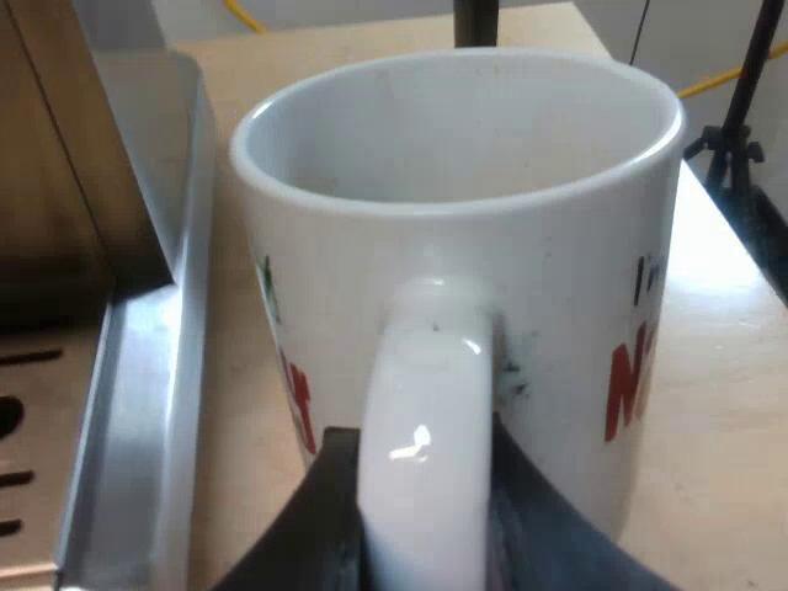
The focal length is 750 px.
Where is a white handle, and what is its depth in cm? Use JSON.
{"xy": [425, 420], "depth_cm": 9.3}
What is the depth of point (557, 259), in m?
0.119
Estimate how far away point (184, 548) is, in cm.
24.0
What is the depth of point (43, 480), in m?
0.222
